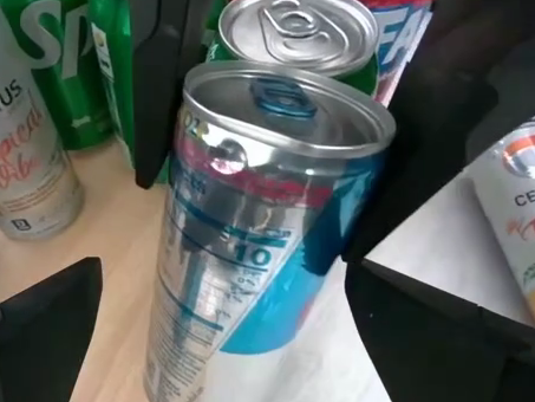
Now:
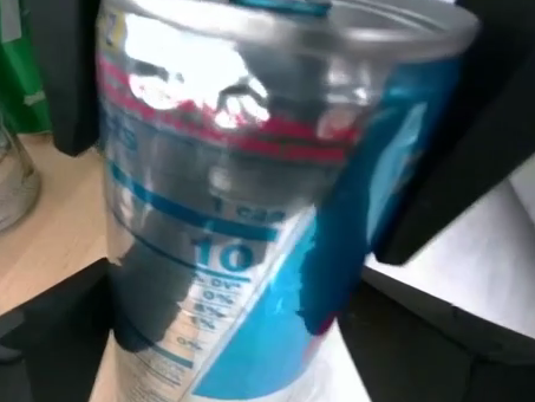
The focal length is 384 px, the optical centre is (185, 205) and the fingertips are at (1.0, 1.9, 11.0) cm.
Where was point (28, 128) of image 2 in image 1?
[74, 145]
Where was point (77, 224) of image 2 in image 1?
[116, 228]
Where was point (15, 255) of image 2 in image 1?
[65, 253]
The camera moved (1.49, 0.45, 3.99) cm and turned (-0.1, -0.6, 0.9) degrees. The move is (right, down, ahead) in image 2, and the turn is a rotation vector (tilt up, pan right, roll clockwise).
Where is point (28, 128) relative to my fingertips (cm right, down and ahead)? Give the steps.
Same point in image 1: (74, 145)
Lens distortion: small
Corrected for the turn = (74, 145) rotated by (0.1, 0.6, -0.9) degrees = (77, 146)
Shift in x = 77 − 28 = 49 px
Pixels from centre = 77 − 185 = -108 px
Depth = (focal length × move right − pixels from centre × move ahead) / shift = (384 × 1.49 − (-108) × 3.99) / 49 = (572.16 − (-430.92)) / 49 = 1003.08 / 49 = 20.5 cm
Right of the camera = (x − centre x) × depth / focal length = (28 − 185) × 20.5 / 384 = -8.4 cm
Down from the camera = (y − centre y) × depth / focal length = (128 − 205) × 20.5 / 384 = -4.1 cm
Offset = (right, down, depth) − fingertips = (-8.4, -4.1, 20.5) − (1.0, 1.9, 11.0) = (-9.4, -6.0, 9.5) cm
Between the fingers? no
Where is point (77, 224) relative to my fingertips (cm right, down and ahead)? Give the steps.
Same point in image 1: (116, 228)
Lens distortion: small
Corrected for the turn = (116, 228) rotated by (0.1, 0.6, -0.9) degrees = (121, 228)
Shift in x = 121 − 77 = 44 px
Pixels from centre = 121 − 185 = -64 px
Depth = (focal length × move right − pixels from centre × move ahead) / shift = (384 × 1.49 − (-64) × 3.99) / 44 = (572.16 − (-255.36)) / 44 = 827.52 / 44 = 18.8 cm
Right of the camera = (x − centre x) × depth / focal length = (77 − 185) × 18.8 / 384 = -5.3 cm
Down from the camera = (y − centre y) × depth / focal length = (224 − 205) × 18.8 / 384 = 0.9 cm
Offset = (right, down, depth) − fingertips = (-5.3, 0.9, 18.8) − (1.0, 1.9, 11.0) = (-6.3, -1.0, 7.8) cm
Between the fingers? no
